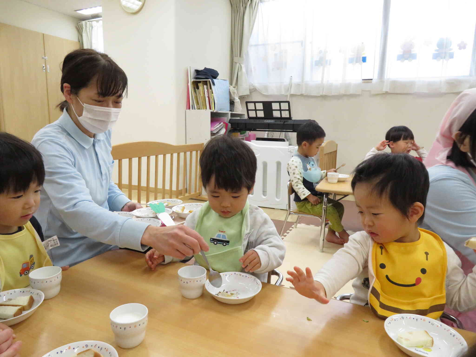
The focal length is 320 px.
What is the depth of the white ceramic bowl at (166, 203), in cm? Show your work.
Opposite edges: (146, 203), (181, 203)
Real span ≈ 19.3 cm
Span in pixels = 181 - 146 = 35 px
Depth = focal length · real span / span in pixels = 320 · 19.3 / 35 = 176.5 cm
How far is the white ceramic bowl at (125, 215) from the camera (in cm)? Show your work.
Opposite edges: (114, 212), (133, 215)
Real span ≈ 8.4 cm
Span in pixels = √((133 - 114)² + (215 - 212)²) = 19 px
Depth = focal length · real span / span in pixels = 320 · 8.4 / 19 = 141.5 cm
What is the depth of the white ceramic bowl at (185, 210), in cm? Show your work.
Opposite edges: (173, 213), (203, 203)
Real span ≈ 15.1 cm
Span in pixels = √((203 - 173)² + (213 - 203)²) = 32 px
Depth = focal length · real span / span in pixels = 320 · 15.1 / 32 = 151.0 cm
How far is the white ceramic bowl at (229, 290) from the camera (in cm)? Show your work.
Opposite edges: (204, 287), (261, 287)
Real span ≈ 15.6 cm
Span in pixels = 261 - 204 = 57 px
Depth = focal length · real span / span in pixels = 320 · 15.6 / 57 = 87.6 cm
